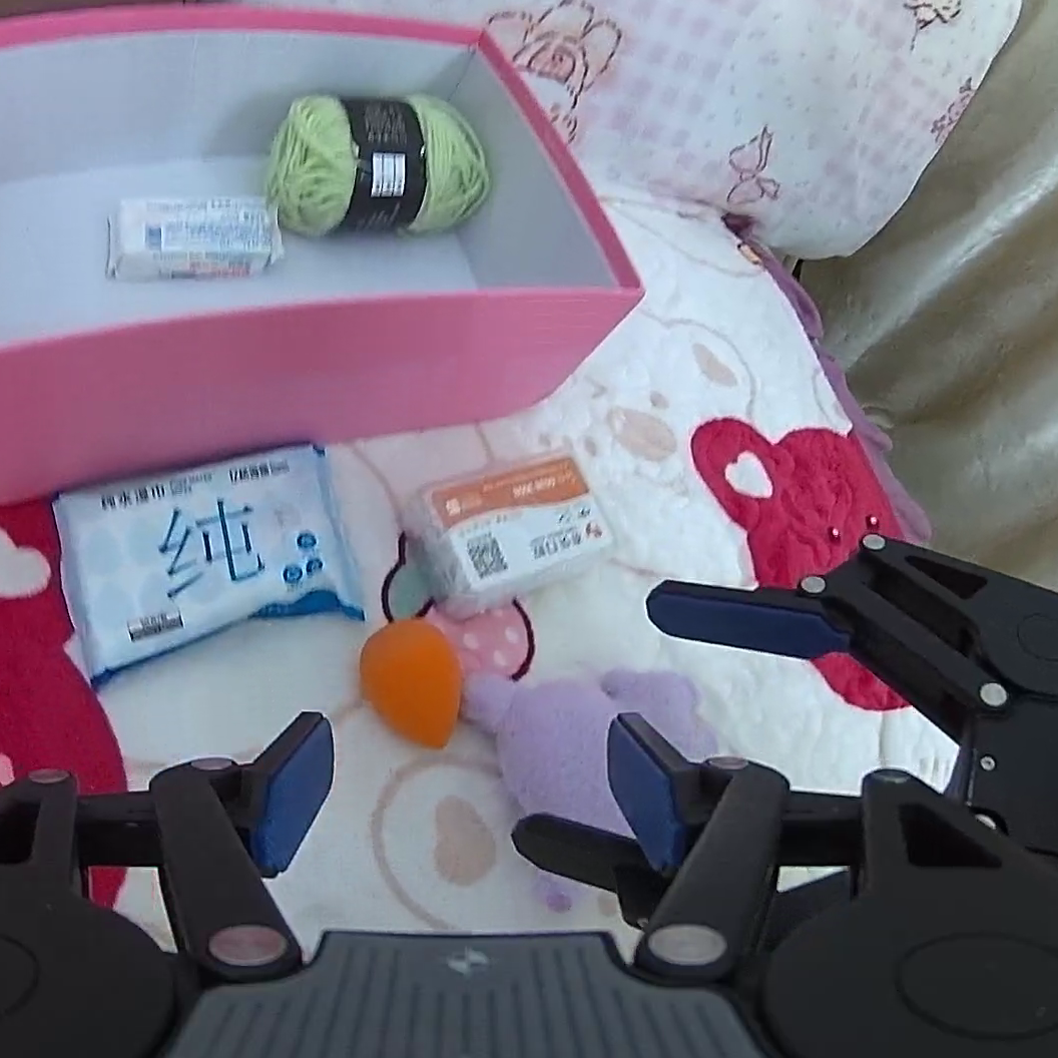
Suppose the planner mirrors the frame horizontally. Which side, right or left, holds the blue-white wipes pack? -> Right
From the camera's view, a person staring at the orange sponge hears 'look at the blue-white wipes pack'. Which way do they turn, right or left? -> Left
